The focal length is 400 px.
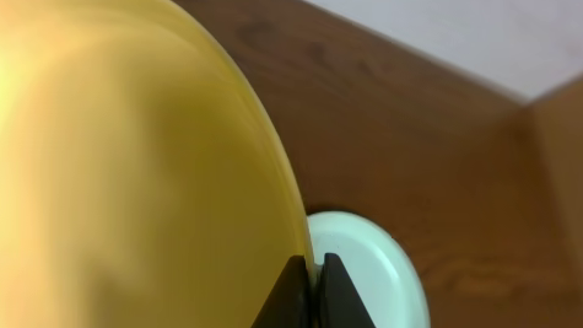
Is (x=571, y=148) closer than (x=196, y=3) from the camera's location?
No

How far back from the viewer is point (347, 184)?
0.450 metres

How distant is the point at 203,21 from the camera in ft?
1.409

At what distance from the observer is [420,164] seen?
53.1cm

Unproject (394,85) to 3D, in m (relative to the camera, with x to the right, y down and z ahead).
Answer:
(0.150, -0.114, 0.569)

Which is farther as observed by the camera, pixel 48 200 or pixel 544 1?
pixel 544 1

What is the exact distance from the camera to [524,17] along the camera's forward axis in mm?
526

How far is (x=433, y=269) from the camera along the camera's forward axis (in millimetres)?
469

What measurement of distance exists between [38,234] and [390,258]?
34.0 centimetres

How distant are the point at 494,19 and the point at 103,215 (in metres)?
0.569

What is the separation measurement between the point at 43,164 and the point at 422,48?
1.856 ft

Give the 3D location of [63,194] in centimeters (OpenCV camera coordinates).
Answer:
(-7.8, 1.0, 13.9)

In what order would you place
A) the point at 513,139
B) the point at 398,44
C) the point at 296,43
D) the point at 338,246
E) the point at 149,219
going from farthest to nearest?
1. the point at 513,139
2. the point at 398,44
3. the point at 296,43
4. the point at 338,246
5. the point at 149,219

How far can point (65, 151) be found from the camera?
0.138 metres

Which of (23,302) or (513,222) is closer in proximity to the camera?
(23,302)

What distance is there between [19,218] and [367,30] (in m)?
0.519

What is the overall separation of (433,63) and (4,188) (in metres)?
0.609

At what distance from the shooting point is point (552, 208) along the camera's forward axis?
0.618 meters

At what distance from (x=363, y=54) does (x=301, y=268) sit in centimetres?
51.6

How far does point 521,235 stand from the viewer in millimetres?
592

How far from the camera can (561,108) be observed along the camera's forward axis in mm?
641

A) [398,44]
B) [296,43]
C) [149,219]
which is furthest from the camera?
[398,44]

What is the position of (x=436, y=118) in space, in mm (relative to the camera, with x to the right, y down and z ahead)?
(221, -69, 594)
